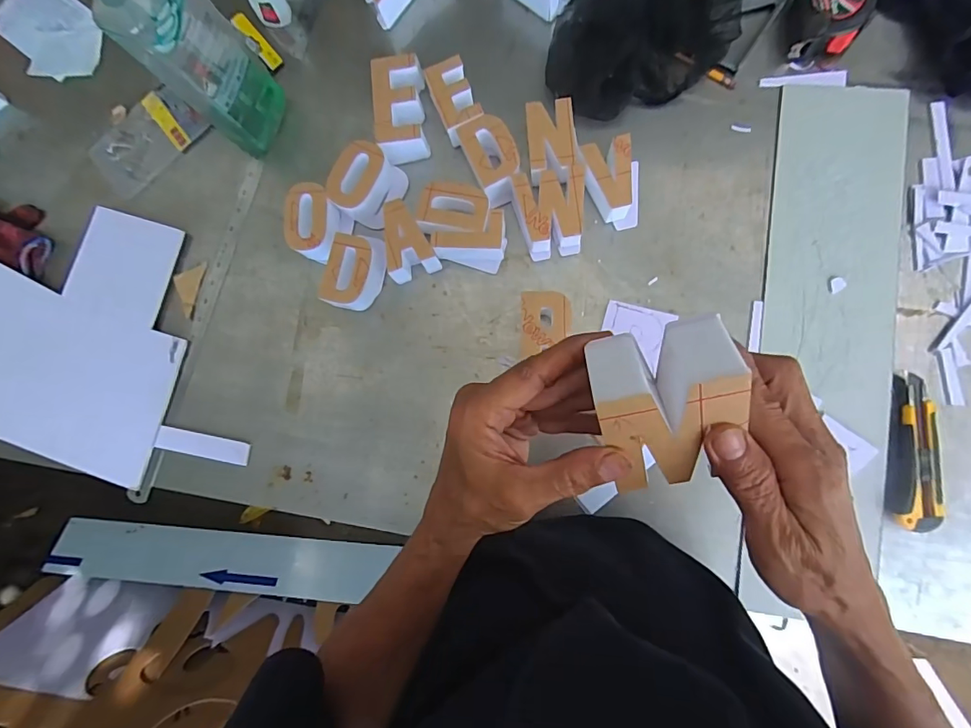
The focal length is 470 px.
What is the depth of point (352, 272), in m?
0.550
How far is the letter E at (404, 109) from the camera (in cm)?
58.7
